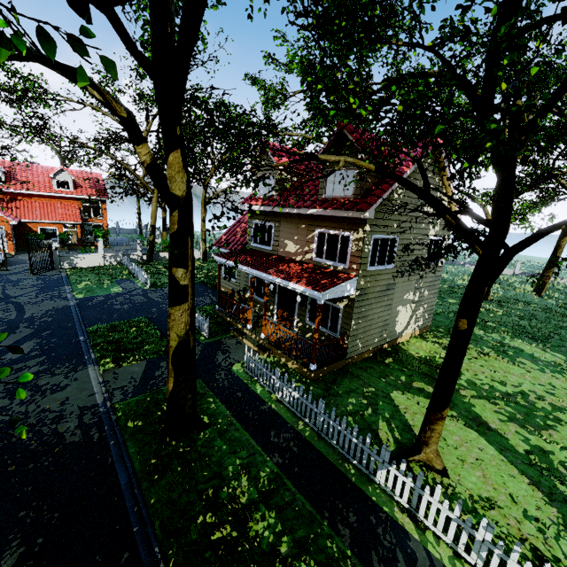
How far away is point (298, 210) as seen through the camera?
1249cm

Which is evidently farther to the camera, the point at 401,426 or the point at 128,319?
the point at 128,319

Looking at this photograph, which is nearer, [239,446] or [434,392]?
[434,392]

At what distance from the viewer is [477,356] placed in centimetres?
1391

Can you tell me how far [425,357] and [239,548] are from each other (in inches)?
438

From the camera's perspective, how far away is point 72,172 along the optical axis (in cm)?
3756

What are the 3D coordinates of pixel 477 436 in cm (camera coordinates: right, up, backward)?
(578, -456, -846)

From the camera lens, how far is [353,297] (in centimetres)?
1123

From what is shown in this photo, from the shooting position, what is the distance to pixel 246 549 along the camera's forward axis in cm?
530

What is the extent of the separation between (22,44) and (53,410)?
9923 mm

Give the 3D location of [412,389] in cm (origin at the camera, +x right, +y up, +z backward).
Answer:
(485, -399, -1067)

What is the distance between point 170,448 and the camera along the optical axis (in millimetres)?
7391

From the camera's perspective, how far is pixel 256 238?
632 inches

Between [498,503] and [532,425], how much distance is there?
424cm

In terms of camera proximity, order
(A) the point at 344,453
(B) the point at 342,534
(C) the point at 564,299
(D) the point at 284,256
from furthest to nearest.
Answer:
(C) the point at 564,299 → (D) the point at 284,256 → (A) the point at 344,453 → (B) the point at 342,534

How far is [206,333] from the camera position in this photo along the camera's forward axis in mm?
13633

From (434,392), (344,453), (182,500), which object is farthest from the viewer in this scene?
(344,453)

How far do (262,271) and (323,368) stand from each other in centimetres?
475

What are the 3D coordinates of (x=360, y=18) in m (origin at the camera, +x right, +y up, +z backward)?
(1.68, 5.81, -6.20)

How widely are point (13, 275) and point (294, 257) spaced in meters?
22.6

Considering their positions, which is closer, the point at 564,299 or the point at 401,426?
the point at 401,426

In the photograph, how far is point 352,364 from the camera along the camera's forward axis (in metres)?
12.2

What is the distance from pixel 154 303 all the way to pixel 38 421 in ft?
33.6
